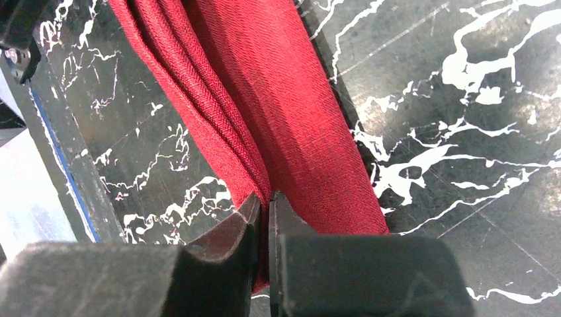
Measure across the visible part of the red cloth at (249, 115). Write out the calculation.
Real size ≈ 7.7 cm
Edges: (196, 142), (325, 77)
Size in the image = √((325 - 196)² + (142 - 77)²) = 144 px
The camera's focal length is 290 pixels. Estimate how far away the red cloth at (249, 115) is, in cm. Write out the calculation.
Depth = focal length × real size / size in the image = 290 × 7.7 / 144 = 15.5 cm
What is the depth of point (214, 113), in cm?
14.4
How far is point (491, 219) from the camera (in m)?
0.115
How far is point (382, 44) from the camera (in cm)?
12.1
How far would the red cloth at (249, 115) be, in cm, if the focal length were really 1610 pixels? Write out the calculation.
Depth = focal length × real size / size in the image = 1610 × 7.7 / 144 = 86.1 cm
